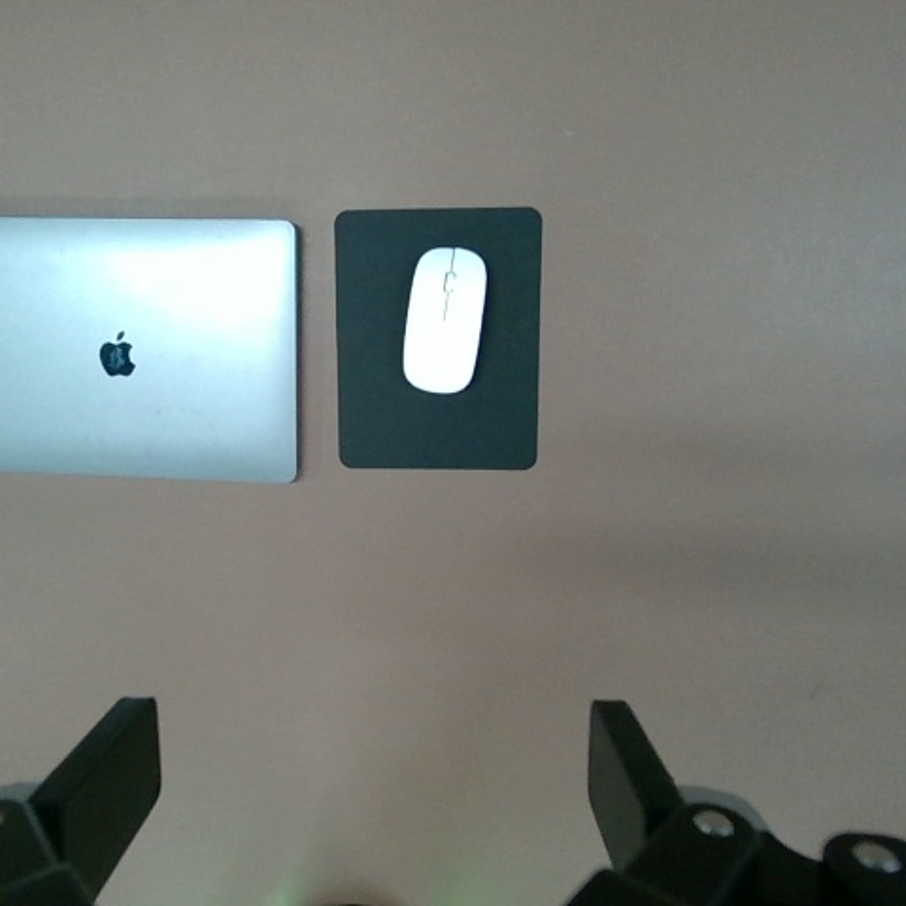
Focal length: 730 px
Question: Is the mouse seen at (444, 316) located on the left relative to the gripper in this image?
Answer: no

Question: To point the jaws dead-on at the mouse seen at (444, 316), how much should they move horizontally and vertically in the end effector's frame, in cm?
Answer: 2.9 cm to the right, 14.0 cm up

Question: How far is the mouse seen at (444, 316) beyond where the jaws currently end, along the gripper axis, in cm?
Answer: approx. 42.7 cm

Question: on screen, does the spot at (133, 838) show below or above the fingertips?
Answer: below

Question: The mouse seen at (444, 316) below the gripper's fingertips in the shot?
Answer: no

